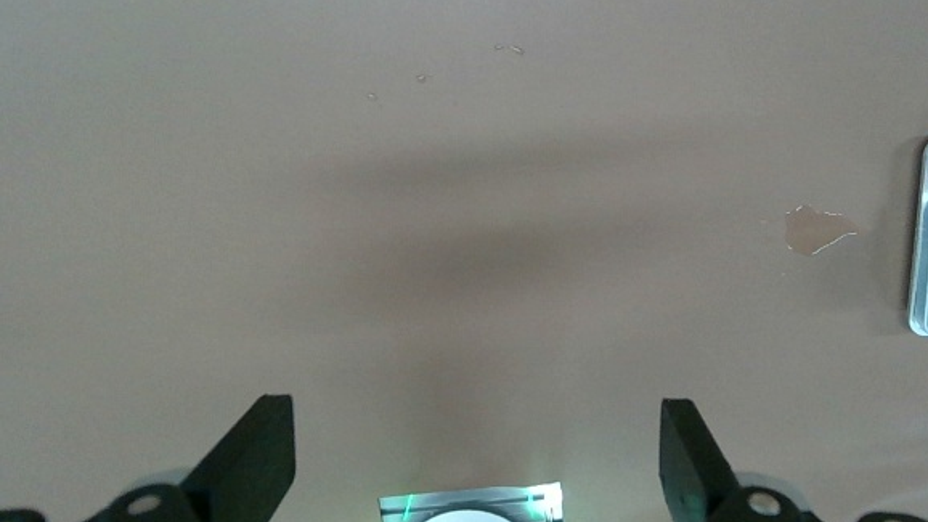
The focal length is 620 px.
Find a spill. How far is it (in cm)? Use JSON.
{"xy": [811, 230], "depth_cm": 59.3}
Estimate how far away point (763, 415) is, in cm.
64.9
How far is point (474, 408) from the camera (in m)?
0.64
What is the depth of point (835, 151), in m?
0.57
